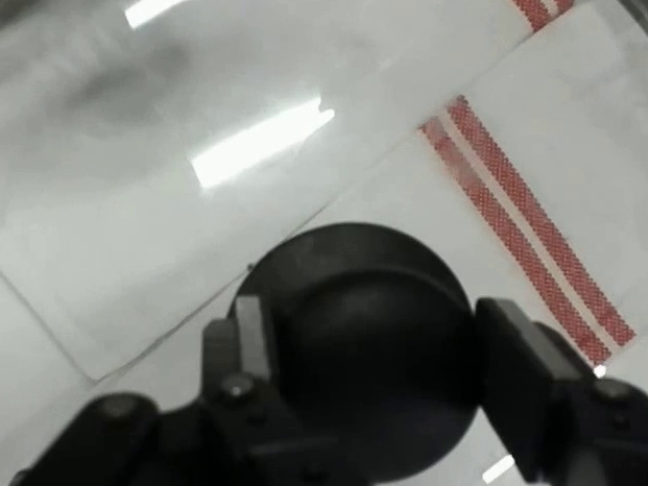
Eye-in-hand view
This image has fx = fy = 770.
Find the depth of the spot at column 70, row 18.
0.310 metres

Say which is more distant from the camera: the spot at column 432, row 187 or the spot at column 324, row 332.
the spot at column 432, row 187

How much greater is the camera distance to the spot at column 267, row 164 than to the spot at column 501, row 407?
0.171 metres

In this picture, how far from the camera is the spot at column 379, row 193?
0.344 metres

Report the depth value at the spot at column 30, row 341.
0.316 metres

